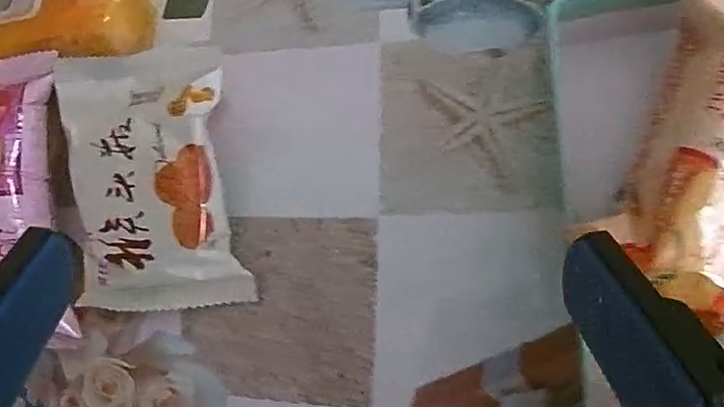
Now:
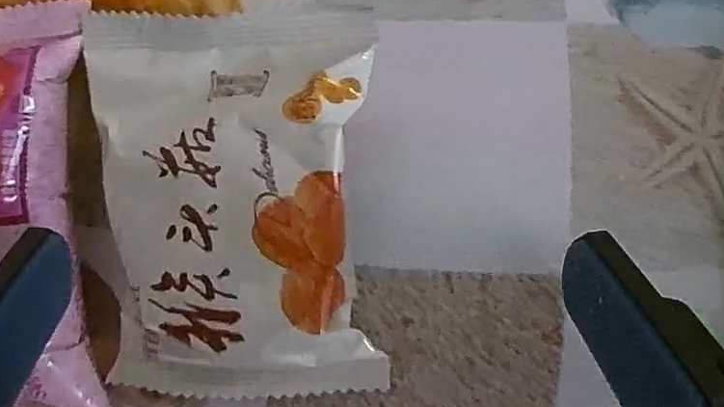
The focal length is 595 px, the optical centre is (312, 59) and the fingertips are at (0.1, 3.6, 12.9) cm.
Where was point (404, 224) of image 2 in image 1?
[264, 187]
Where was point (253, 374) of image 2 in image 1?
[164, 289]
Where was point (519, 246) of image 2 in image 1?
[343, 199]
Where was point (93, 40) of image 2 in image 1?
[60, 76]
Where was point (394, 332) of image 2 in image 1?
[260, 261]
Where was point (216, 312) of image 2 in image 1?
[137, 241]
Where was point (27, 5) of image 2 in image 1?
[18, 56]
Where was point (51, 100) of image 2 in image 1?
[35, 116]
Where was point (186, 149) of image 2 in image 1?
[115, 138]
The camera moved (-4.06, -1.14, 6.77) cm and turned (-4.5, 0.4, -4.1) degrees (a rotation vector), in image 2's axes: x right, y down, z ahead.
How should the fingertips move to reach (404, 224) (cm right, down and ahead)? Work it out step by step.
Same point in image 1: (264, 187)
Lens distortion: small
Corrected for the turn = (264, 187) rotated by (4.5, -0.4, 4.1) degrees = (253, 135)
Parallax in x = 253 − 404 = -151 px
Pixels from centre = 253 − 312 = -59 px
Depth = (focal length × move right − pixels from centre × move ahead) / parallax = (595 × (-4.06) − (-59) × 6.77) / (-151) = (-2415.7 − (-399.43)) / (-151) = -2016.27 / (-151) = 13.4 cm
Right of the camera ≈ 2.2 cm
Down from the camera ≈ 3.9 cm
From the fingertips = (right, down, depth) − fingertips = (2.2, 3.9, 13.4) − (0.1, 3.6, 12.9) = (2.1, 0.3, 0.5) cm
Would the fingertips close on that exact spot? maybe
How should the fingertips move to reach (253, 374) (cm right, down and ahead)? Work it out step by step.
Same point in image 1: (164, 289)
Lens distortion: noticeable, but triangulation still works here
Corrected for the turn = (164, 289) rotated by (4.5, -0.4, 4.1) degrees = (149, 226)
Parallax in y = 226 − 374 = -148 px
Pixels from centre = 226 − 59 = 167 px
Depth = (focal length × move down − pixels from centre × move ahead) / parallax = (595 × (-1.14) − 167 × 6.77) / (-148) = (-678.3 − 1130.59) / (-148) = -1808.89 / (-148) = 12.2 cm
Right of the camera ≈ -1.4 cm
Down from the camera ≈ 7.2 cm
From the fingertips = (right, down, depth) − fingertips = (-1.4, 7.2, 12.2) − (0.1, 3.6, 12.9) = (-1.5, 3.6, -0.7) cm
Would the fingertips close on that exact spot? no
